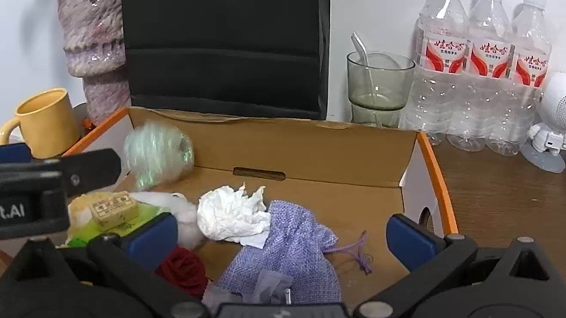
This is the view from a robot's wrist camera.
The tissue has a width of 2.3 in.
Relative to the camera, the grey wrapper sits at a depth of 8.1 in.
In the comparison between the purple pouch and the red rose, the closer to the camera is the red rose.
